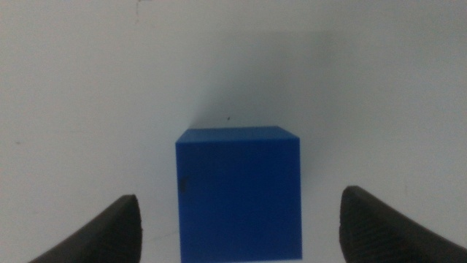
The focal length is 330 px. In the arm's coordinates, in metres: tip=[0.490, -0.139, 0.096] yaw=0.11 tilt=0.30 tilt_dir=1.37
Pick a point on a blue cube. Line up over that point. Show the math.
Blue cube: pixel (238, 161)
Where the gripper would land: (239, 204)
Error right in the picture ≈ 0.001 m
Error up in the picture ≈ 0.017 m
Picture right, in the arm's axes = (cos(yaw), sin(yaw)) = (cos(0.11), sin(0.11)) = (0.994, 0.110)
Picture up, in the arm's axes = (-sin(yaw), cos(yaw)) = (-0.110, 0.994)
Move = error right · picture right + error up · picture up = 0.001 · (0.994, 0.110) + 0.017 · (-0.110, 0.994) = (-0.001, 0.017) m
New position = tip + move = (0.490, -0.139) + (-0.001, 0.017) = (0.489, -0.122) m
Distance to move = √((-0.001)² + 0.017²) = 0.017 m
Lined up before moving (within 0.02 m)? 0.017 < 0.02, so yes
